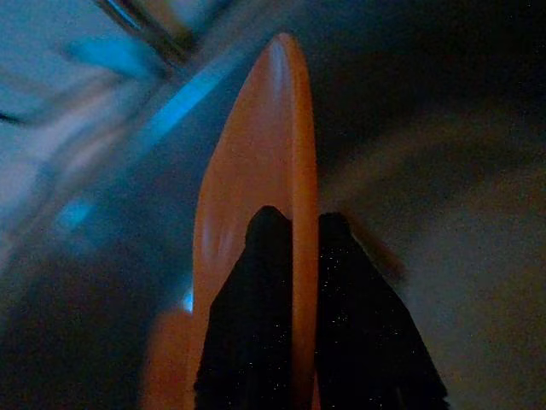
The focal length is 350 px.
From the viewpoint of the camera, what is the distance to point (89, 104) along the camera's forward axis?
0.351m

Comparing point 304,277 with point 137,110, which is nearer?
point 304,277

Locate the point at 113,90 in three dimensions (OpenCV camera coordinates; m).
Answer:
(-0.159, -0.111, 0.346)

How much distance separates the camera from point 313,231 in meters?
0.067

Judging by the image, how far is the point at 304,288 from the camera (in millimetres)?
63

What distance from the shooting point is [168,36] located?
32.6 centimetres

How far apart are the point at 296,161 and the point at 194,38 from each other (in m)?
0.304

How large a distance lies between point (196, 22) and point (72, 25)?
10.9 centimetres

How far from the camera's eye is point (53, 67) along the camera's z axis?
0.326m

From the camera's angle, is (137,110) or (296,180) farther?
(137,110)

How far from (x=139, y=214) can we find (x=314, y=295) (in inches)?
11.97

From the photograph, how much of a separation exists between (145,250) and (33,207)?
0.131m

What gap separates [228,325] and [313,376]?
0.017 m

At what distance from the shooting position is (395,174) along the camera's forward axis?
31.1cm

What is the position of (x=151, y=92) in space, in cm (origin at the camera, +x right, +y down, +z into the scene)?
(-11.3, -10.1, 32.2)

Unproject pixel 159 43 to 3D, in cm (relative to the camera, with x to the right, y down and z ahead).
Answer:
(-10.3, -14.4, 31.5)

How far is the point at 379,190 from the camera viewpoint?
0.314 metres

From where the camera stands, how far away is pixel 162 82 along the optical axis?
1.044 ft

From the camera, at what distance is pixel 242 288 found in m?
0.065

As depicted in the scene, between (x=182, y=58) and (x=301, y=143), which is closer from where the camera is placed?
(x=301, y=143)

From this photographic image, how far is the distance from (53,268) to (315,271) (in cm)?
33.4
